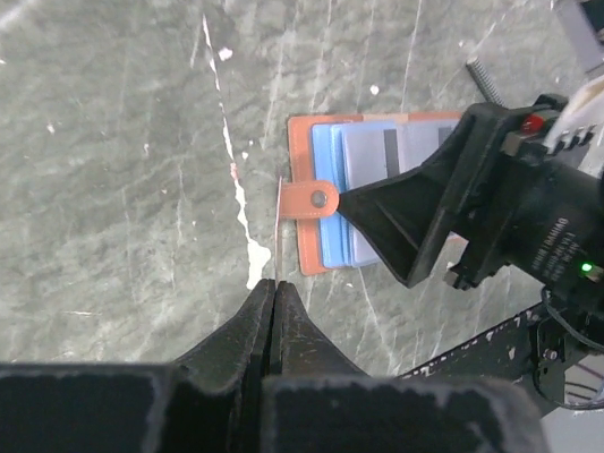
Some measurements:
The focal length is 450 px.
Can you tell how far pixel <175, 19> is from the camera? No need to be exact. Spell it out. -> twenty-five centimetres
Can you tell how far pixel <408, 299> is from the camera? No need to be exact. Spell it out. -> thirty-five centimetres
Can you tell how far pixel <528, 137> is from the camera? No need to be exact. Spell it out. -> nineteen centimetres
Can you tell how far pixel <409, 178> is from the camera? No need to be exact. Spell it out. -> twenty-three centimetres
Can you tell how far pixel <560, 251> is from the camera? No need to be exact. Spell it out. -> twenty centimetres
